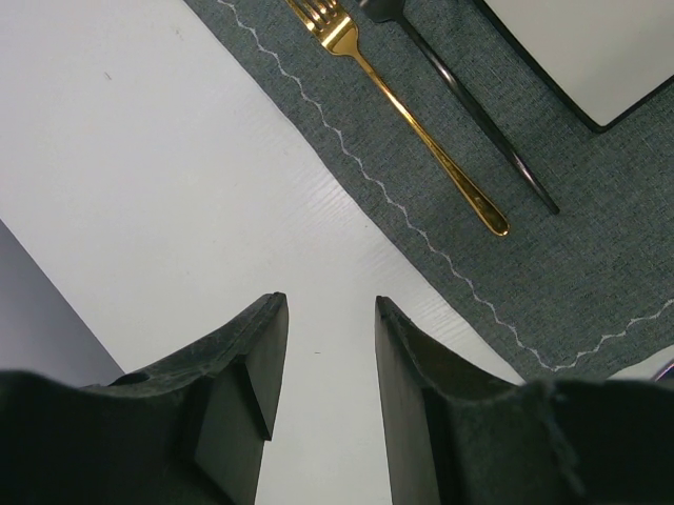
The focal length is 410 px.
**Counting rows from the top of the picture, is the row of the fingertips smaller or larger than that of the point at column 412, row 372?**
smaller

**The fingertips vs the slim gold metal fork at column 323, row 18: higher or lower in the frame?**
lower

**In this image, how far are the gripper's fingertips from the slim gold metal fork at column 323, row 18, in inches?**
around 7.8 inches

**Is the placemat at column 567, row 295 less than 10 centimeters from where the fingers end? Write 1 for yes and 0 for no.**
0

